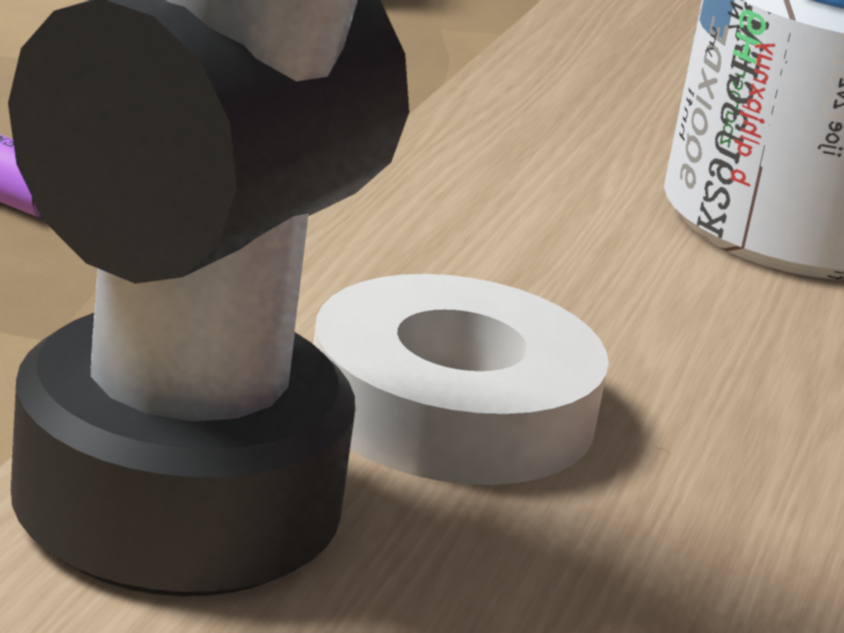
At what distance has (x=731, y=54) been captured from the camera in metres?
0.579

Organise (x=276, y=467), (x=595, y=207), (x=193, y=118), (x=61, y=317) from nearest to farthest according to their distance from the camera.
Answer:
(x=193, y=118), (x=276, y=467), (x=61, y=317), (x=595, y=207)

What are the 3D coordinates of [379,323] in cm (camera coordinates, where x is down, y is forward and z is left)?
(0.2, 48.5, 1.0)

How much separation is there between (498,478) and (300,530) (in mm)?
68

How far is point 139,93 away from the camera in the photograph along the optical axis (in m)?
0.363

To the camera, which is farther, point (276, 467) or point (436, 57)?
point (436, 57)

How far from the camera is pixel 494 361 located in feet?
1.643

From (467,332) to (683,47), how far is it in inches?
12.20

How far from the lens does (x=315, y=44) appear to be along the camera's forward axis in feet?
1.212

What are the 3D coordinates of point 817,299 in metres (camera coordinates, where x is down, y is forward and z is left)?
(-0.005, 0.580, -0.115)

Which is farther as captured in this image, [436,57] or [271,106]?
[436,57]

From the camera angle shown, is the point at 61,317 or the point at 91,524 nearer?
the point at 91,524

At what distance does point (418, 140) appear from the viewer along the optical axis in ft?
2.134

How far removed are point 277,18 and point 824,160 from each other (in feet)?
0.834

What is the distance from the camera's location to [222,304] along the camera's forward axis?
0.390m

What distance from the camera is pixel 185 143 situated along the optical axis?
360 mm

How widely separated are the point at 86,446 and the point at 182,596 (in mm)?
39

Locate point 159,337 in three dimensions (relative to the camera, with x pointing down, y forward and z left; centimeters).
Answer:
(0.4, 39.2, 5.2)

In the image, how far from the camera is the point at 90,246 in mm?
381

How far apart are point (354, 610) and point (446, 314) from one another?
109 millimetres

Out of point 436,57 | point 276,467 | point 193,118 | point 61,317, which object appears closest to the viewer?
point 193,118

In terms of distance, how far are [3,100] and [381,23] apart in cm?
27.0

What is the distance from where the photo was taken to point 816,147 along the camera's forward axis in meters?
0.571
